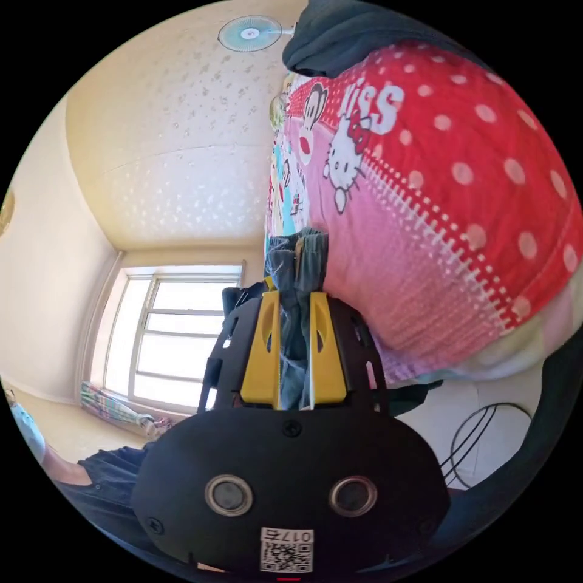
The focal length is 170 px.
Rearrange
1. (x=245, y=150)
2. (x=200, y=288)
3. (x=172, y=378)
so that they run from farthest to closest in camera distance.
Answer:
1. (x=200, y=288)
2. (x=172, y=378)
3. (x=245, y=150)

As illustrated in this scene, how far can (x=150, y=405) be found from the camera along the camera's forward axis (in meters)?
1.075

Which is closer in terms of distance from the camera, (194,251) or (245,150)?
(245,150)

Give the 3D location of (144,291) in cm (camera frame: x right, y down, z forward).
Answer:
(-174.2, -9.4, 164.8)

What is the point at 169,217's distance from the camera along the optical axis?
134.8cm

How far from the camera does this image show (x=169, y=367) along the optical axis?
4.394 feet

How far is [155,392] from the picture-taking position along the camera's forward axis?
3.877 ft

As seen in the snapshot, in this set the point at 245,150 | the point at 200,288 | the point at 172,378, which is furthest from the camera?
the point at 200,288

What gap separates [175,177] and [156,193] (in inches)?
10.74

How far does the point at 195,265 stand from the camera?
167.7 cm

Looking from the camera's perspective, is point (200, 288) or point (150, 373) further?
point (200, 288)

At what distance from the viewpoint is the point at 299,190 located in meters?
0.299

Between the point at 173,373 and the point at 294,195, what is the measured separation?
1755 millimetres

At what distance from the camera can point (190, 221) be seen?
1.439 meters

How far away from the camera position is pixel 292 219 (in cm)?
35.6

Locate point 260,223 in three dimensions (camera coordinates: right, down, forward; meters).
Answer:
(-0.265, -0.736, 1.570)

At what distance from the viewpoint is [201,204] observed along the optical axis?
1.293m

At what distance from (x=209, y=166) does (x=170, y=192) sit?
1.519ft

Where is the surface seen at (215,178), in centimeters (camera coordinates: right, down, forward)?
(-57.9, -96.9, 110.2)

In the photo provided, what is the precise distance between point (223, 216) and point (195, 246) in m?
0.565

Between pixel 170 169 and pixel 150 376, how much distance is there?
185.8cm

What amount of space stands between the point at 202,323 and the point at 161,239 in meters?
1.088

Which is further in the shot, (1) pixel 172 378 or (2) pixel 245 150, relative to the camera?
(1) pixel 172 378
